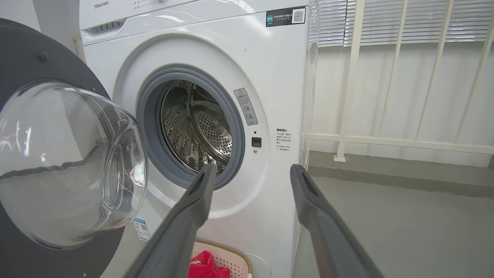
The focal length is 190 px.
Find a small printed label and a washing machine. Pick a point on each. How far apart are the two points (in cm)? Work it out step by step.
Small printed label: pixel (283, 135), depth ~ 39.0 cm
Washing machine: pixel (201, 64), depth ~ 41.7 cm
Offset in the image plane ~ 24.0 cm
Depth offset = 41.7 - 39.0 = 2.7 cm
Total distance = sqrt(offset in the image plane**2 + depth offset**2) = sqrt(24.0**2 + 2.7**2) = 24.2 cm
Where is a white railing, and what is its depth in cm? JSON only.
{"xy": [344, 138], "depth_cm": 123.3}
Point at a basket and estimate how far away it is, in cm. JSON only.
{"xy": [230, 259], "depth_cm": 56.5}
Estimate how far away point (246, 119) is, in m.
0.428
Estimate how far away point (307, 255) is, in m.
0.692
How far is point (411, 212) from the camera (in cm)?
90.0
